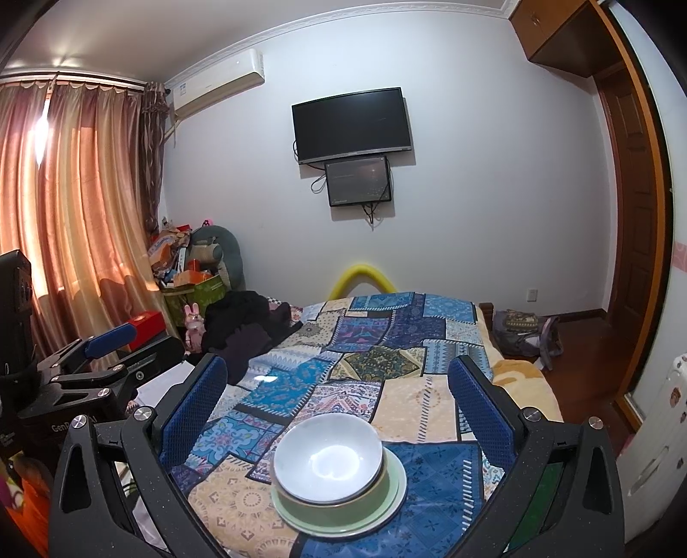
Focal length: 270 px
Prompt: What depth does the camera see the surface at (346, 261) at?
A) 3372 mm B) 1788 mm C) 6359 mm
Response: B

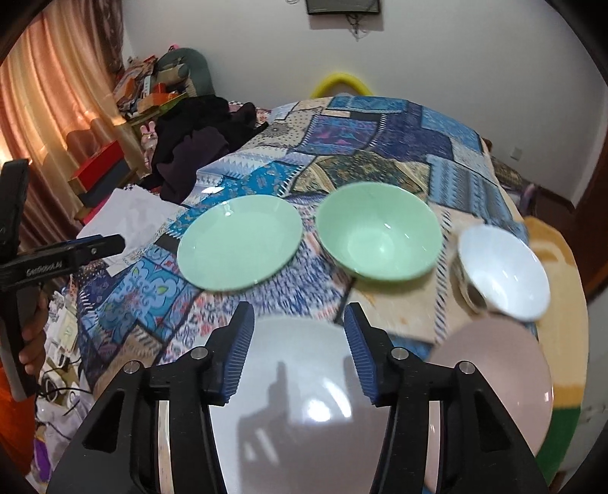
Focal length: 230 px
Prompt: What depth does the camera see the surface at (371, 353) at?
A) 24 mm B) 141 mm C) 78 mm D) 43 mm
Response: C

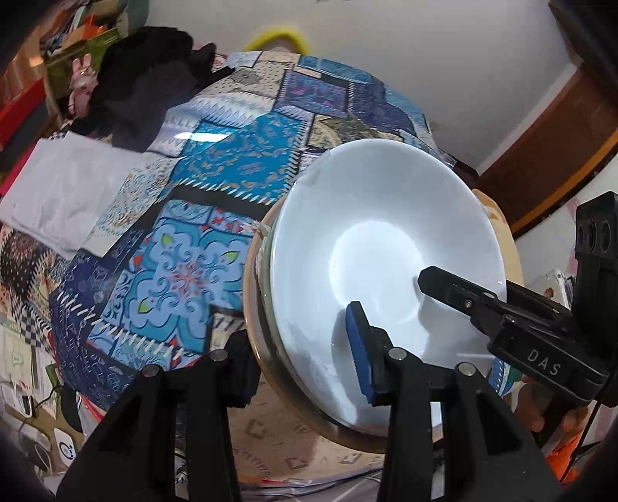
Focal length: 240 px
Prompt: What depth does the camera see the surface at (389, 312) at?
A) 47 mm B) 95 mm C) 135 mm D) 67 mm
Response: C

